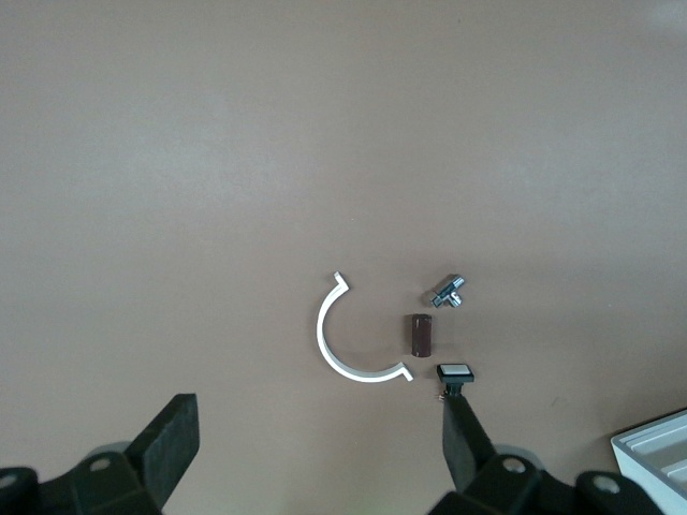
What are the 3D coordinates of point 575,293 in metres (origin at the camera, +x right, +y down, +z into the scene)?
(0.359, 0.049, 0.649)

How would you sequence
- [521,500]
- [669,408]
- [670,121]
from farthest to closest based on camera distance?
1. [669,408]
2. [670,121]
3. [521,500]

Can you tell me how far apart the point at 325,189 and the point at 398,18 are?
26.2cm

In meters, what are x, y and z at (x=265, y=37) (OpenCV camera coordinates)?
(-0.115, -0.319, 0.584)

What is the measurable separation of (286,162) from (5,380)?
54.9cm

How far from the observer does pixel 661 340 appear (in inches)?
26.14

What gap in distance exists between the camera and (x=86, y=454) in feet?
2.158

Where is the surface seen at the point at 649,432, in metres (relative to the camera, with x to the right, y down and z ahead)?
(0.486, 0.274, 0.662)

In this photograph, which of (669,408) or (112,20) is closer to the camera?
(112,20)

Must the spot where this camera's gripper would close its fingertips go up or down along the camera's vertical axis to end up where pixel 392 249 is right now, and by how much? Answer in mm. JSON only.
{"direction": "up", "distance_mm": 81}

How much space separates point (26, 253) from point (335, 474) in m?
0.587

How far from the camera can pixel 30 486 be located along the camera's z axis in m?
0.098

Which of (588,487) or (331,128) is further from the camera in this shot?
(331,128)

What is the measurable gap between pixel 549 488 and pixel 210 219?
1.918 ft

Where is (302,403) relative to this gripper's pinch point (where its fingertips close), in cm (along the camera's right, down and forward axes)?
(-6.0, 16.2, 49.3)

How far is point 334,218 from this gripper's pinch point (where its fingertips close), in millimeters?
474

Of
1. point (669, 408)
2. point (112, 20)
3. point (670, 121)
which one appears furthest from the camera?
point (669, 408)

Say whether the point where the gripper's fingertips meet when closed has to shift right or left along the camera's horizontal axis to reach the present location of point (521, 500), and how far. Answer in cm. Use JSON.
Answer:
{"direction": "right", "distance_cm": 4.9}

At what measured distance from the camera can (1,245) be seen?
0.612m

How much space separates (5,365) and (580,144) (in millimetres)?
937

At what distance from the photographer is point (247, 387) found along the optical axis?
0.652 metres

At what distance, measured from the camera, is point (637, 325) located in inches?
25.95

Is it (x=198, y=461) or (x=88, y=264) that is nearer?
(x=88, y=264)

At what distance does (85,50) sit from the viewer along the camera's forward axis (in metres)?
0.580

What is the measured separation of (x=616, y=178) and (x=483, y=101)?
23.7 centimetres

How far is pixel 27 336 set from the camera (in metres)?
0.631

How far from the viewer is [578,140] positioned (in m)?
0.617
